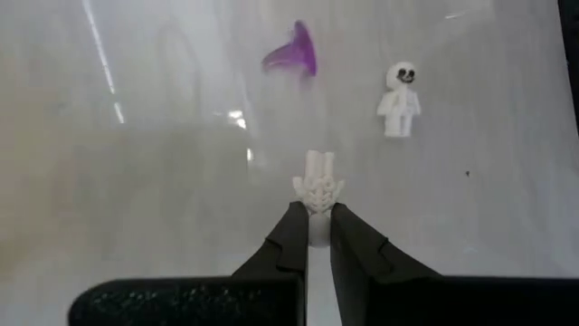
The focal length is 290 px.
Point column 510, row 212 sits 7in from the camera.
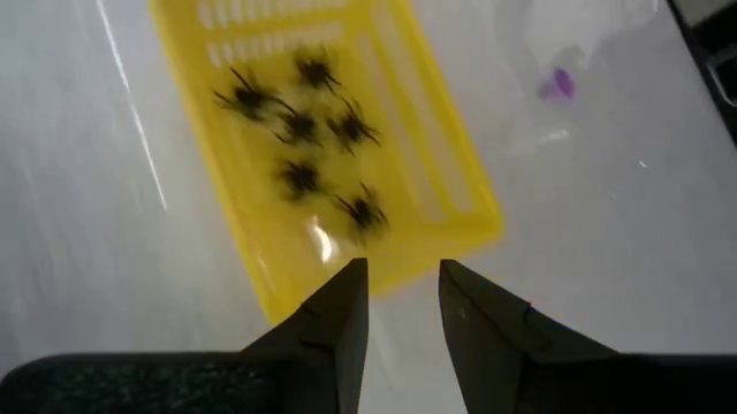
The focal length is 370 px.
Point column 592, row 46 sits 12in from the camera.
